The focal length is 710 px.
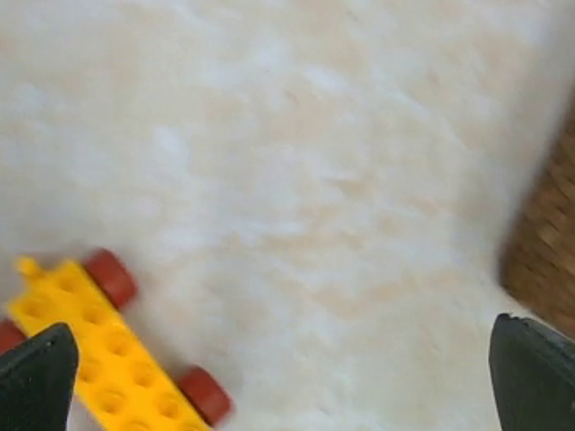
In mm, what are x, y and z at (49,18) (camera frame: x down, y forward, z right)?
(-90, 328, -109)

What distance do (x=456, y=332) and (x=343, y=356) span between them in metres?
0.065

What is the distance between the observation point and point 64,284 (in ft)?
0.915

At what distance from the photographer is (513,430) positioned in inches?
5.08

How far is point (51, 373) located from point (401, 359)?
24.8 cm

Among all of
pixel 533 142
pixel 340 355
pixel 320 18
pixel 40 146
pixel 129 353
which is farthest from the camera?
pixel 533 142

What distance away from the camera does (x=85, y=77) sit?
12.90 inches

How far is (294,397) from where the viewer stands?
329 millimetres

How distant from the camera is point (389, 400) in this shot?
0.344m

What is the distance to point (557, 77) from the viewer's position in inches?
16.47

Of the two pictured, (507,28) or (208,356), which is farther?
(507,28)

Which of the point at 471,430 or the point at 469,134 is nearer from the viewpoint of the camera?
the point at 471,430

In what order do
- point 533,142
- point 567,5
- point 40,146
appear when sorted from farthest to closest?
point 567,5
point 533,142
point 40,146

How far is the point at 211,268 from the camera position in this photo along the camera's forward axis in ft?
1.078

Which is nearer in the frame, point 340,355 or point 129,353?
point 129,353

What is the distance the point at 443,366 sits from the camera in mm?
357

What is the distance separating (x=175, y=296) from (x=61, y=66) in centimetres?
11.7

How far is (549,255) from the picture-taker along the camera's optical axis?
340mm

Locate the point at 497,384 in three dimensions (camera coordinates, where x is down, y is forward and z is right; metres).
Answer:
(0.034, 0.139, 0.042)

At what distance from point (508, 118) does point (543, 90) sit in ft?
0.106

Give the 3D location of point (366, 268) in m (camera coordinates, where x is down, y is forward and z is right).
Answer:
(0.027, 0.354, 0.040)

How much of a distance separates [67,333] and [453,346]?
0.261 meters
